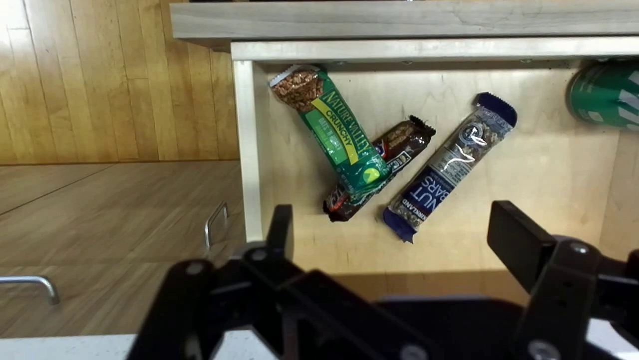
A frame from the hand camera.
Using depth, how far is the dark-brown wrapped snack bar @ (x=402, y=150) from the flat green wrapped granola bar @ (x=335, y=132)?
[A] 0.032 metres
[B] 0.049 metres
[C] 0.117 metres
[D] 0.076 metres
D
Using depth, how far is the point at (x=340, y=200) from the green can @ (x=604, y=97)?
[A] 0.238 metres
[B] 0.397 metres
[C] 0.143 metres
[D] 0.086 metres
A
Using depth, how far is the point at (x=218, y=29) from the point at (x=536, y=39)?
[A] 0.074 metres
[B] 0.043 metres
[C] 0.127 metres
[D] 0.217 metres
D
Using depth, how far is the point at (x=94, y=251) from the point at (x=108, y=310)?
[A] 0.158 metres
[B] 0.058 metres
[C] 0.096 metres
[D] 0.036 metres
A
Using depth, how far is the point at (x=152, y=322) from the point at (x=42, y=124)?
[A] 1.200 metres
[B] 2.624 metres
A
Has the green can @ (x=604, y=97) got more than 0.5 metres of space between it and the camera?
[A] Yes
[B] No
B
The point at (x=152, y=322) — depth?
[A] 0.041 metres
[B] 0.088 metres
B
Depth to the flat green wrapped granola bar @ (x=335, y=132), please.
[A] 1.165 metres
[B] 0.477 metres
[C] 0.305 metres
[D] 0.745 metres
C
